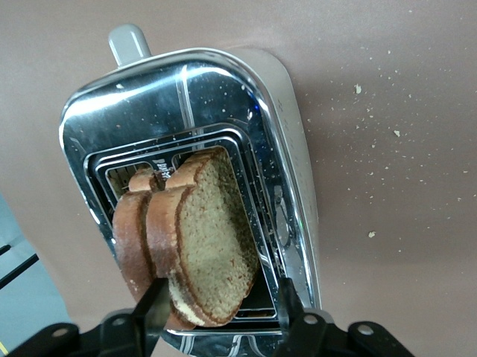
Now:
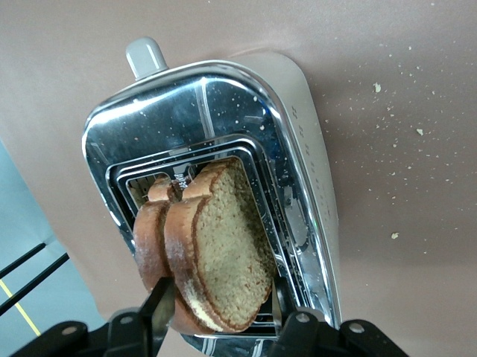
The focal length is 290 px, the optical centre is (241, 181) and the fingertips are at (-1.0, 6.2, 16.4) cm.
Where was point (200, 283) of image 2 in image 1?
[182, 274]
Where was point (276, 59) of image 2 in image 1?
[262, 55]
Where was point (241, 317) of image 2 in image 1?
[223, 311]
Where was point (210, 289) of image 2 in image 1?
[193, 280]
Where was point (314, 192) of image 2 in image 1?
[299, 185]
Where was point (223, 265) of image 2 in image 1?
[205, 257]
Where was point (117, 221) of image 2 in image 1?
[94, 214]
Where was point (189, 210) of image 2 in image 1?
[173, 198]
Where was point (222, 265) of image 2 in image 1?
[205, 257]
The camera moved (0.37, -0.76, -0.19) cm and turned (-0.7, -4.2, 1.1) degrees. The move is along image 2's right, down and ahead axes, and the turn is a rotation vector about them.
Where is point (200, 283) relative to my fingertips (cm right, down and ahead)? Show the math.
Match in image 1: (182, 274)
Lens distortion: small
With the camera's turn undone = (182, 274) rotated by (0.7, 4.2, -1.1) degrees = (206, 270)
Disparity in y = 270 - 283 = -13 px
Pixels from centre = 270 - 181 = 89 px
Depth = (focal length * move down - pixels from centre * move ahead) / disparity = (290 * (-0.76) - 89 * (-0.19)) / (-13) = (-220.4 - (-16.91)) / (-13) = -203.49 / (-13) = 15.7 cm
Right of the camera = (x - centre x) * depth / focal length = (200 - 241) * 15.7 / 290 = -2.2 cm
Down from the camera = (y - centre y) * depth / focal length = (283 - 181) * 15.7 / 290 = 5.5 cm
Offset = (right, down, depth) - fingertips = (-2.2, 5.5, 15.7) - (-1.0, 6.2, 16.4) = (-1.2, -0.7, -0.7) cm
If I closed now, would that point be between the fingertips? yes
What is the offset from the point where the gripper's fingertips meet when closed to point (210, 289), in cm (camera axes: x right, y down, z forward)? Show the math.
Match in image 1: (193, 280)
Lens distortion: small
With the camera's turn undone = (193, 280) rotated by (0.7, 4.2, -1.1) degrees = (217, 276)
Disparity in y = 276 - 289 = -13 px
Pixels from centre = 276 - 181 = 95 px
Depth = (focal length * move down - pixels from centre * move ahead) / disparity = (290 * (-0.76) - 95 * (-0.19)) / (-13) = (-220.4 - (-18.05)) / (-13) = -202.35 / (-13) = 15.6 cm
Right of the camera = (x - centre x) * depth / focal length = (210 - 241) * 15.6 / 290 = -1.7 cm
Down from the camera = (y - centre y) * depth / focal length = (289 - 181) * 15.6 / 290 = 5.8 cm
Offset = (right, down, depth) - fingertips = (-1.7, 5.8, 15.6) - (-1.0, 6.2, 16.4) = (-0.7, -0.4, -0.8) cm
If I closed now, would that point be between the fingertips? yes
